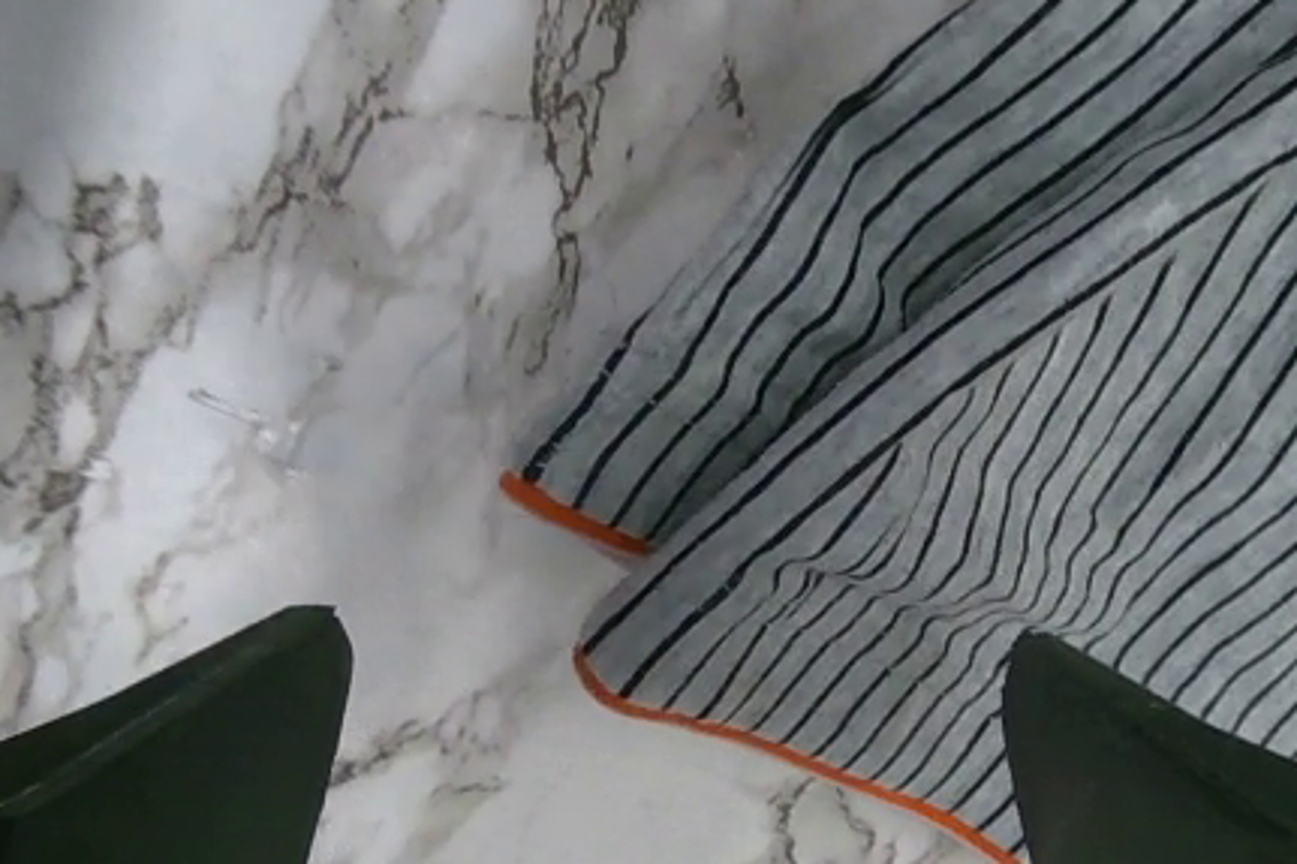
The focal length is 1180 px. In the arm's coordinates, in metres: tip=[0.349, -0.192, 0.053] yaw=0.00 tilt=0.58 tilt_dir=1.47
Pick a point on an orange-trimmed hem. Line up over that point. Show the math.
Orange-trimmed hem: pixel (964, 832)
Where the gripper would land: (645, 574)
Gap right in the image ≈ 0.055 m
Gap up in the image ≈ -0.052 m
Image right, in the arm's axes = (cos(yaw), sin(yaw)) = (cos(0.00), sin(0.00)) = (1.000, 0.000)
Image up, in the arm's axes = (-sin(yaw), cos(yaw)) = (0.000, 1.000)
Move = gap right × image right + gap up × image up = 0.055 × (1.000, 0.000) + (-0.052) × (0.000, 1.000) = (0.055, -0.052) m
New position = tip + move = (0.349, -0.192) + (0.055, -0.052) = (0.404, -0.244) m
Distance to move = √(0.055² + (-0.052)²) = 0.076 m
Lined up to begin with (within 0.02 m)? 0.076 ≥ 0.02, so no
